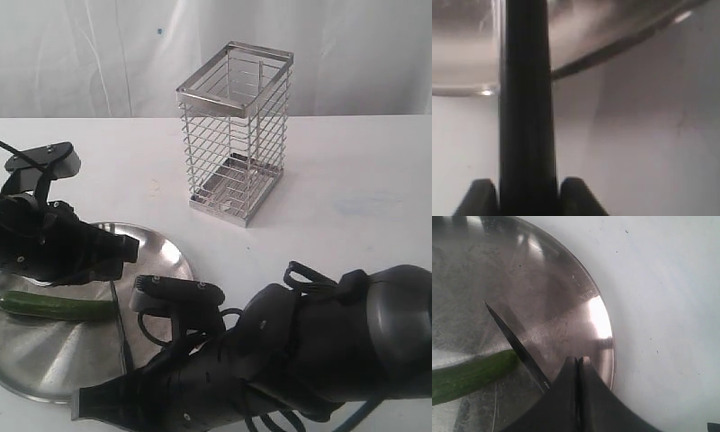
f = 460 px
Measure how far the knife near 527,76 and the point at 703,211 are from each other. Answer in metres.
0.060 m.
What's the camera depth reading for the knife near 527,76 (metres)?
0.113 m.
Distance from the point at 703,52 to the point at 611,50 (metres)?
0.024 m.
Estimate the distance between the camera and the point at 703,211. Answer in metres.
0.129 m.
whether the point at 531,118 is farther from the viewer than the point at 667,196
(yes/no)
No.
